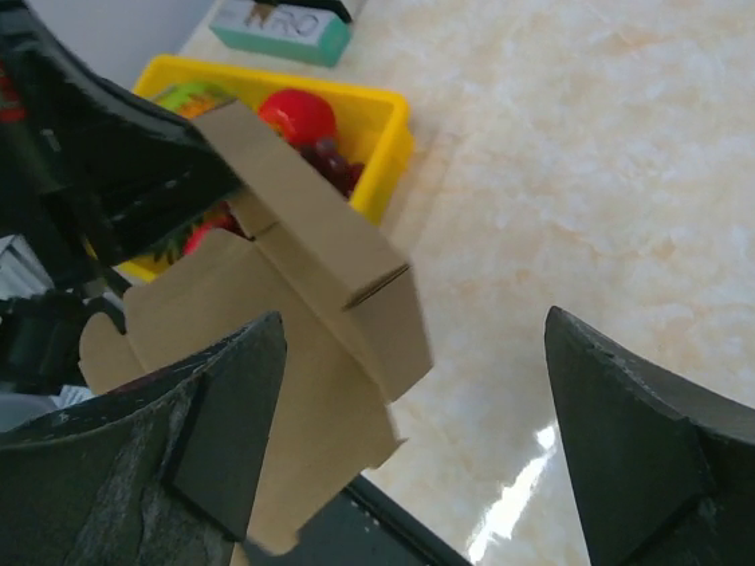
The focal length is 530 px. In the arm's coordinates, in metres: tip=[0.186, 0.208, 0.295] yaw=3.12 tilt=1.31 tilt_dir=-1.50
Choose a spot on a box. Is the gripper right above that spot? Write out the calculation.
Box: pixel (317, 240)
Going straight down, the gripper lands at: (549, 421)
Offset right in the picture ≈ -0.039 m
Offset up in the picture ≈ 0.034 m
Picture right, in the arm's axes = (cos(yaw), sin(yaw)) = (cos(3.12), sin(3.12)) = (-1.000, 0.022)
Picture up, in the arm's axes = (-sin(yaw), cos(yaw)) = (-0.022, -1.000)
Move = offset right * picture right + offset up * picture up = -0.039 * (-1.000, 0.022) + 0.034 * (-0.022, -1.000) = (0.038, -0.035) m
Target = tip + move = (0.186, 0.208) + (0.038, -0.035) = (0.224, 0.173) m
Length of the move = sqrt(0.038^2 + (-0.035)^2) = 0.052 m
Lined up (within 0.02 m)? 0.052 >= 0.02, so no
